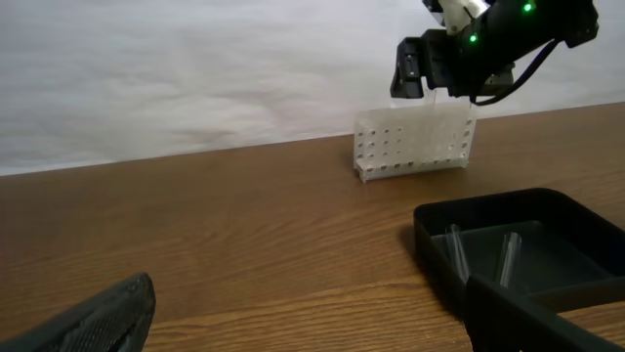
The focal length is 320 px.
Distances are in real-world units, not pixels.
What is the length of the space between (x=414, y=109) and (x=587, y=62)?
506mm

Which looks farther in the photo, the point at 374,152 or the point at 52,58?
the point at 52,58

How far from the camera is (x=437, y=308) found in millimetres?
289

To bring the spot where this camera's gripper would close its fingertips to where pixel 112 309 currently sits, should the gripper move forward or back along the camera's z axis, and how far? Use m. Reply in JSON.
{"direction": "back", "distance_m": 0.017}

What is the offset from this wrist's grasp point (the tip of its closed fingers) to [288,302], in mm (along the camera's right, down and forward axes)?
(-16, 85, 208)

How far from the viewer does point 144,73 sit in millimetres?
536

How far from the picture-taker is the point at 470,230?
1.233 ft

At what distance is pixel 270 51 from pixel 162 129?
0.25 meters

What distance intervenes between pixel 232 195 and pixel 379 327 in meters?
0.29

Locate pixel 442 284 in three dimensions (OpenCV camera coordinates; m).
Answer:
(0.133, 0.103, 0.305)

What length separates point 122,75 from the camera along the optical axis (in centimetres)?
53.2

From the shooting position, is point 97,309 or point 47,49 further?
point 47,49

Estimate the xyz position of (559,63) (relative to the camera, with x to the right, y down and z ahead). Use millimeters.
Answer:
(529, -237, 654)

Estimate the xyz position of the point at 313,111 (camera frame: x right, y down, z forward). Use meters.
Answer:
(0.017, -0.127, 0.621)

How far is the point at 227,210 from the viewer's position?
1.456 feet

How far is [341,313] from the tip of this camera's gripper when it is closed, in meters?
0.22

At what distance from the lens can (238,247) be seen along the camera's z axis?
0.38m

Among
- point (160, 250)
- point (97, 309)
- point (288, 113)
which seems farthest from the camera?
point (288, 113)

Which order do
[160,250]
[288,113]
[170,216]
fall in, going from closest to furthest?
[160,250], [170,216], [288,113]

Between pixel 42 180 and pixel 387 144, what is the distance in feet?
1.95

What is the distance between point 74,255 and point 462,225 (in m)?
0.47

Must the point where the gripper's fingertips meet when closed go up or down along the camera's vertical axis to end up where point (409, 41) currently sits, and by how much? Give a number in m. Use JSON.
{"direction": "up", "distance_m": 0.187}

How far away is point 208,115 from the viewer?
590 mm

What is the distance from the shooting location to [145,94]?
0.55 m

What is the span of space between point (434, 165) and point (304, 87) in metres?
0.27

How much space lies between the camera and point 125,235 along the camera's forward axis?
408mm

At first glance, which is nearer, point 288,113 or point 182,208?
point 182,208
